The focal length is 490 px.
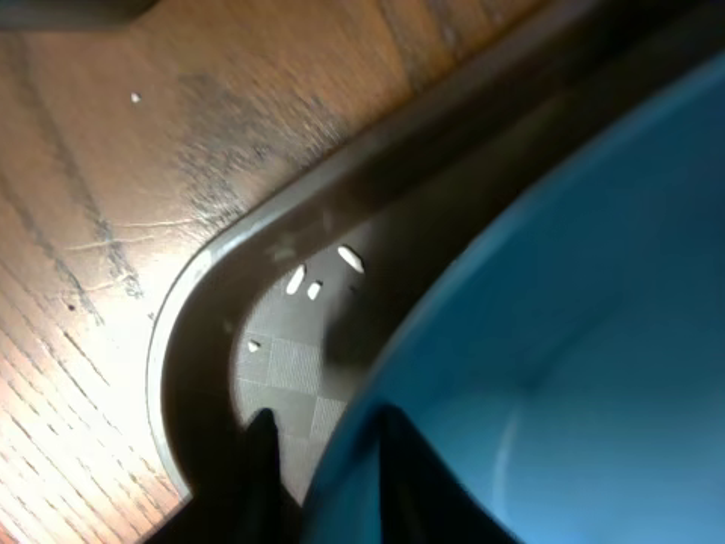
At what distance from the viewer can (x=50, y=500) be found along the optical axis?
0.445ft

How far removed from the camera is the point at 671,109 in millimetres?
95

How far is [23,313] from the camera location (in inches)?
4.69

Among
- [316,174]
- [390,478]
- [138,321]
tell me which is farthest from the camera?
[138,321]

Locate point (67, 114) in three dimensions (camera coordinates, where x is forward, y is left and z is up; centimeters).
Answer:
(10.4, 6.7, 3.6)

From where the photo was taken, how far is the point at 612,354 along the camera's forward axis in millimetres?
112

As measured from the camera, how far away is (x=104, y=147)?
106 millimetres

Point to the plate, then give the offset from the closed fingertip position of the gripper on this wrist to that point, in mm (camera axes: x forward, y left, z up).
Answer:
[595,304], offset (13, -58, 28)

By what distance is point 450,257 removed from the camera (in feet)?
0.348

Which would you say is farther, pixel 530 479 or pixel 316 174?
pixel 530 479

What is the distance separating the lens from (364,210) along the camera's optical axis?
10.2 centimetres

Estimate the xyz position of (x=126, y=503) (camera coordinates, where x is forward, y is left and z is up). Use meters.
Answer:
(0.134, 0.068, -0.067)

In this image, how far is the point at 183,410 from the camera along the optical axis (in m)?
0.111

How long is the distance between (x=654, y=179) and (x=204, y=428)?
110 millimetres

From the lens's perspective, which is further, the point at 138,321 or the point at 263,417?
the point at 138,321

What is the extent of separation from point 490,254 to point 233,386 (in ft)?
0.218

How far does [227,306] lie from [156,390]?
2.5cm

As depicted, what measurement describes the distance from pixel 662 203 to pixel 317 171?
6.8 cm
